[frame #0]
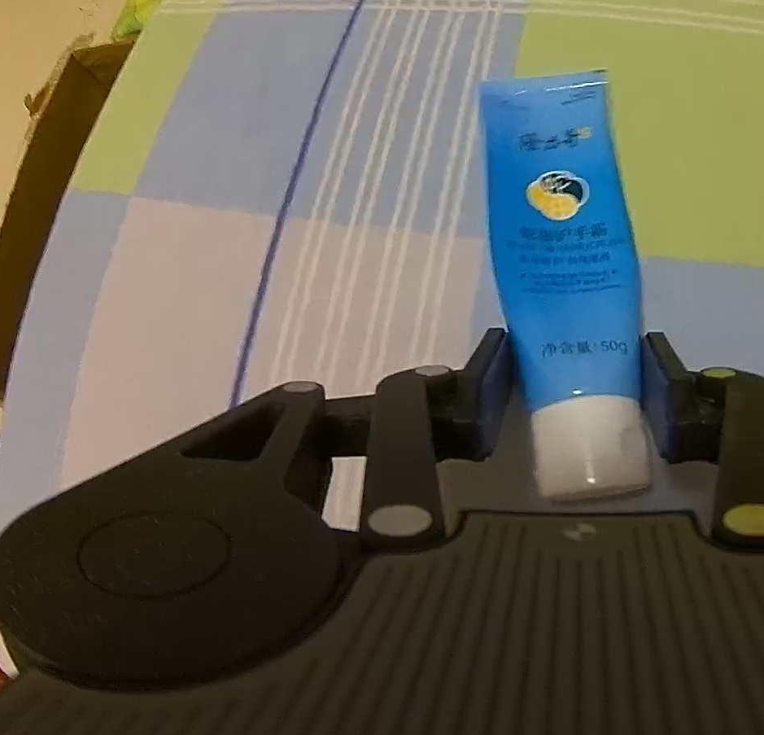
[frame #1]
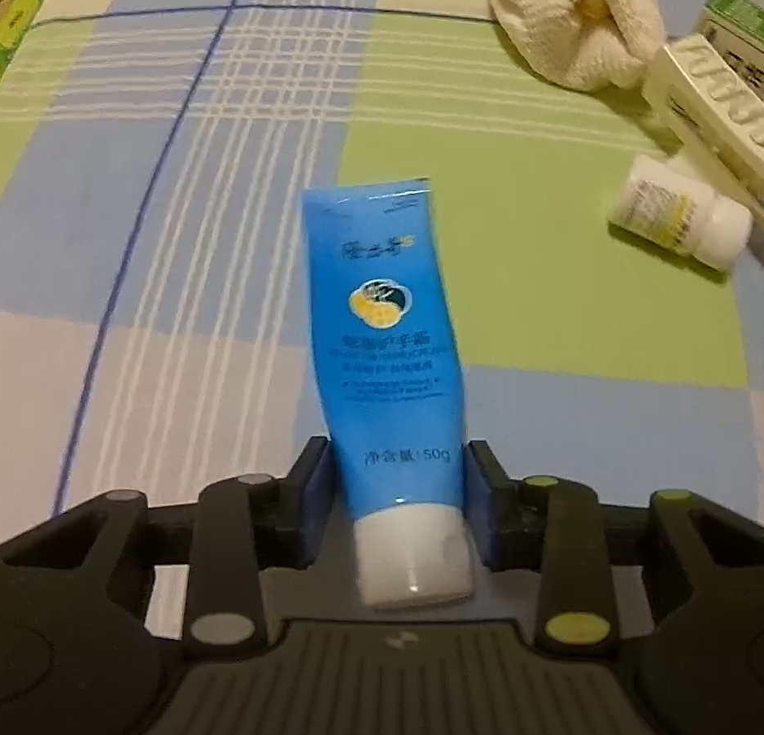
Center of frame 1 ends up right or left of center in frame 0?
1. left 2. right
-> 2
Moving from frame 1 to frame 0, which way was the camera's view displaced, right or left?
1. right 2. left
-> 2
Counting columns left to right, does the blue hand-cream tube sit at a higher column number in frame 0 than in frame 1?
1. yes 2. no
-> 1
